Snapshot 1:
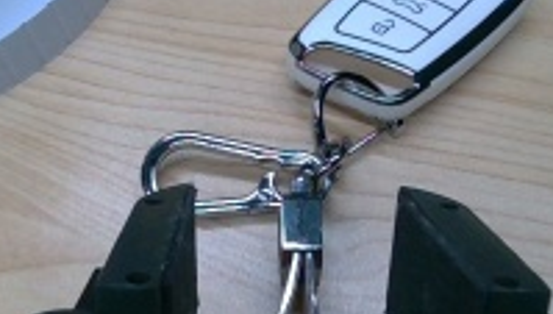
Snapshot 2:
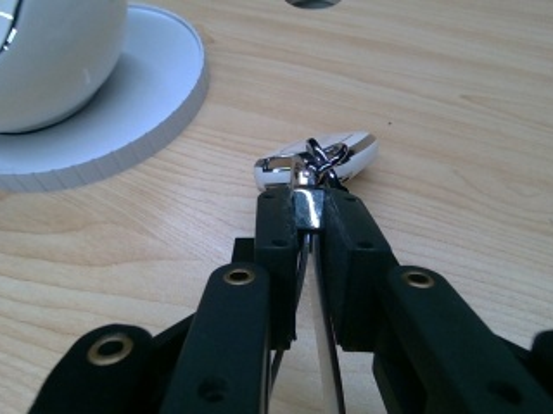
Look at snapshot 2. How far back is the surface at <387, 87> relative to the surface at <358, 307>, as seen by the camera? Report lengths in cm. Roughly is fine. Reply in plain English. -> Estimated 16 centimeters.
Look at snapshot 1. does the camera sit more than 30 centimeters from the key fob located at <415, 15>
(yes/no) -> No
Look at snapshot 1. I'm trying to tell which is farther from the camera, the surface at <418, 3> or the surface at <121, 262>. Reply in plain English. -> The surface at <418, 3> is further.
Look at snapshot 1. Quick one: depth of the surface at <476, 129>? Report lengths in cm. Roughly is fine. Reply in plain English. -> Its depth is about 16 centimeters.
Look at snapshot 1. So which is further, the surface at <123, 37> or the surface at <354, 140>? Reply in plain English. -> My answer is the surface at <123, 37>.
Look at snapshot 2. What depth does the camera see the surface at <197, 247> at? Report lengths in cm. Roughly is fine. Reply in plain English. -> About 18 centimeters from the camera.
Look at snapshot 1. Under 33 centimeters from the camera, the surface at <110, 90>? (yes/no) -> Yes
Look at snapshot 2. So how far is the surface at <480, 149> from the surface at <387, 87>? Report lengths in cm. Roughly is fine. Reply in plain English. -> Roughly 7 centimeters.
